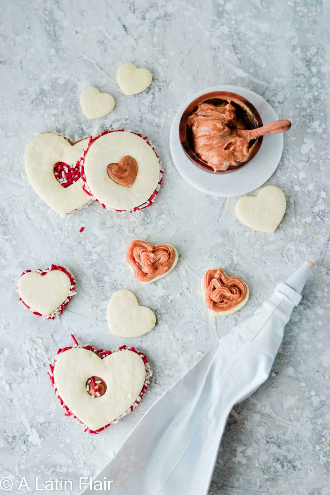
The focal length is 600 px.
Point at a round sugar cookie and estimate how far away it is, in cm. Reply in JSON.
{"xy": [118, 168], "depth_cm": 59.1}
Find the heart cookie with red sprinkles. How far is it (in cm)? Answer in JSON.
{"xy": [99, 383], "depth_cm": 59.2}
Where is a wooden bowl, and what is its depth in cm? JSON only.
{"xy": [241, 113], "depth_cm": 57.0}
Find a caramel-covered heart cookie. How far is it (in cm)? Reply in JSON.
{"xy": [151, 260], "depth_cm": 59.7}
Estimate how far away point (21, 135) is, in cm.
62.7
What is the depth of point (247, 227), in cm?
61.1
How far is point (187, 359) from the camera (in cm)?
60.5
